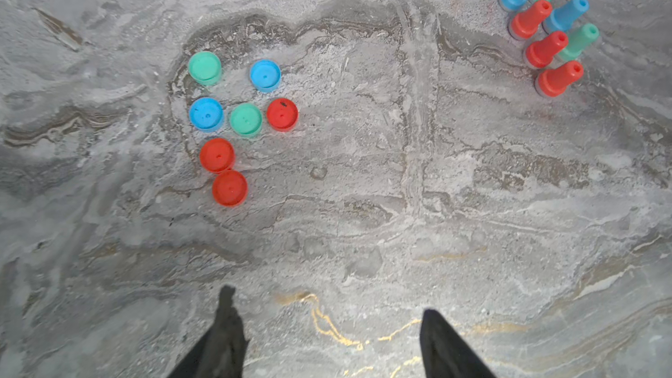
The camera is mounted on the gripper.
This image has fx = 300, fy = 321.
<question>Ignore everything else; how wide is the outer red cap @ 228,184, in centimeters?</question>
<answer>2.6 cm.</answer>
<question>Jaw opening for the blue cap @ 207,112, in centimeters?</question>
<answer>2.7 cm.</answer>
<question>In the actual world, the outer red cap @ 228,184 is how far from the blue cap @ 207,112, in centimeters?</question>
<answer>6.0 cm.</answer>
